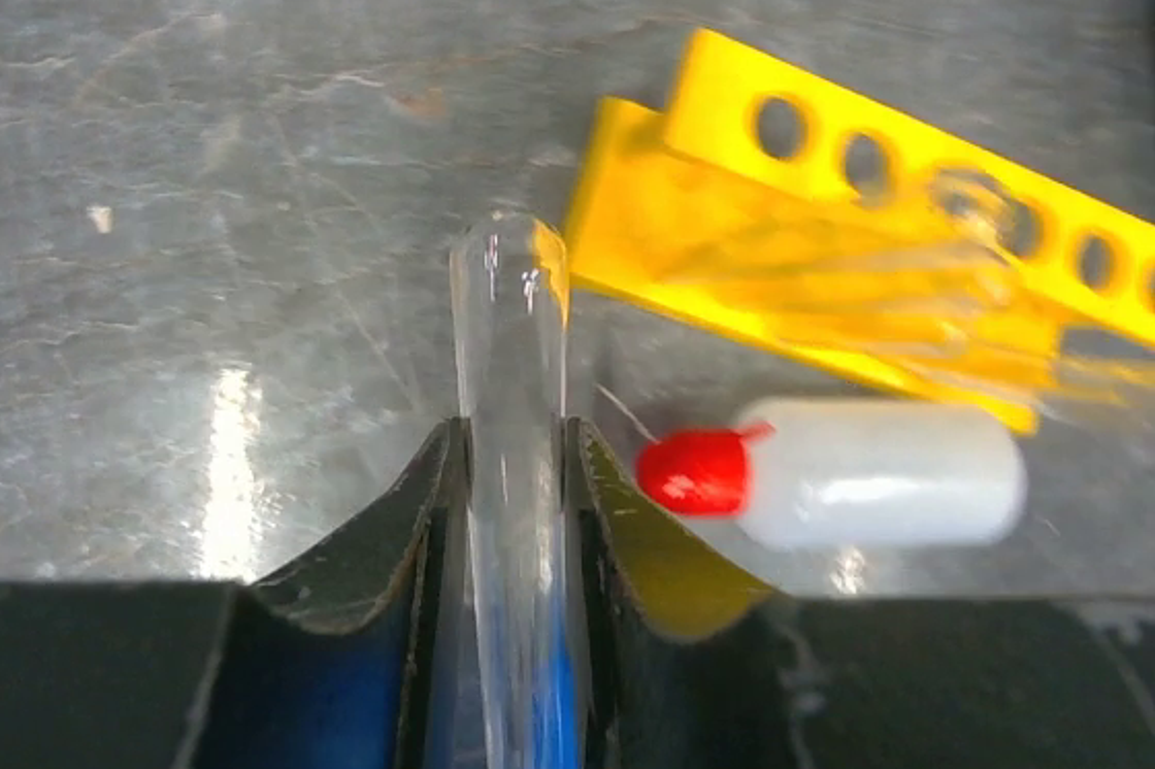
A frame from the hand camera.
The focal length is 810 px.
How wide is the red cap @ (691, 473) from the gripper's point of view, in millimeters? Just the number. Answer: 41
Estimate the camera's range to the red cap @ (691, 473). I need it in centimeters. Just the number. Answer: 29.7
